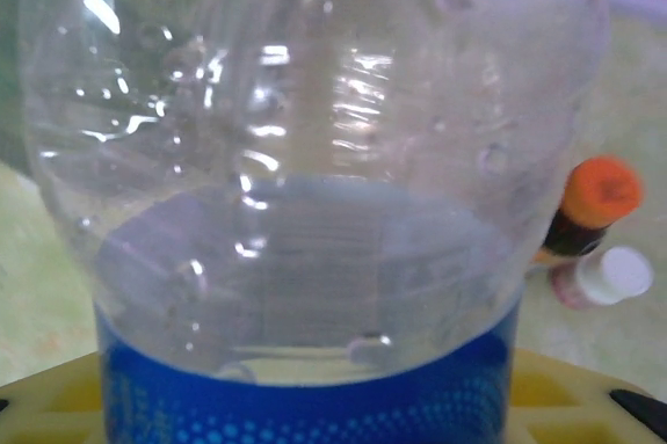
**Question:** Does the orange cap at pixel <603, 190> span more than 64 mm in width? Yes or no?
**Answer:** no

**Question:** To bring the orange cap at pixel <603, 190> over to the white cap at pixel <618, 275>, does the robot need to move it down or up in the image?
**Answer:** down

